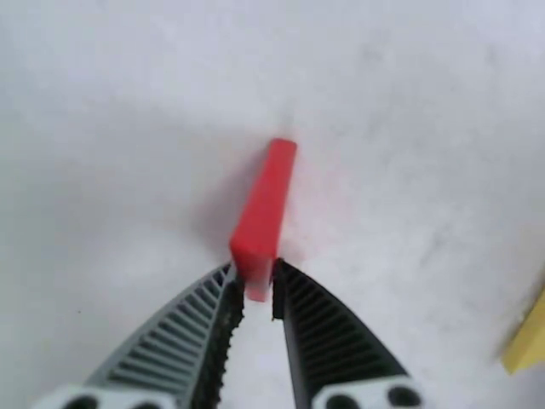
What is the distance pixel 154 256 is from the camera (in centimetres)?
14.8

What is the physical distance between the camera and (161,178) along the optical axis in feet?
0.433

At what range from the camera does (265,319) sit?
16.6 cm

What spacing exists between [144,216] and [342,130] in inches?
3.00

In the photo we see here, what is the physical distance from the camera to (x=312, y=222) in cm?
14.2

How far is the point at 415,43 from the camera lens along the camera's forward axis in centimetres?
11.2

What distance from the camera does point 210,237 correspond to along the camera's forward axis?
0.474 ft

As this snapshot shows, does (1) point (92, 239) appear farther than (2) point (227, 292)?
Yes

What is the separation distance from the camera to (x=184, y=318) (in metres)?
0.097

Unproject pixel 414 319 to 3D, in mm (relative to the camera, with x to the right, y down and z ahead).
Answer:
(62, 50, 169)

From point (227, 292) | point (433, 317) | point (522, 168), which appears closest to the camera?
point (227, 292)

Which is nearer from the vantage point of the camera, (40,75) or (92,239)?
(40,75)

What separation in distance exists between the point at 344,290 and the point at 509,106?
0.088 m

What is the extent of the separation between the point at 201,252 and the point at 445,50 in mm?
106

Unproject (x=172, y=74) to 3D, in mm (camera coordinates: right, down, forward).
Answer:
(-30, -39, 115)

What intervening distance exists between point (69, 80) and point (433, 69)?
109 millimetres

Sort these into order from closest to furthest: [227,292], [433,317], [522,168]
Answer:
[227,292] < [522,168] < [433,317]

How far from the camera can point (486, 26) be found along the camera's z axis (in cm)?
11.0

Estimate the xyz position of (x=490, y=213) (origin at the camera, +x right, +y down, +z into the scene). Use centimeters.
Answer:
(8.0, 0.3, 14.2)

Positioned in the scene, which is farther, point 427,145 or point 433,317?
point 433,317

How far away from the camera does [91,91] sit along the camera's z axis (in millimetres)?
117

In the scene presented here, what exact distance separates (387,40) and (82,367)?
7.24 inches

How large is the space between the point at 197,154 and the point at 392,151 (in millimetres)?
65
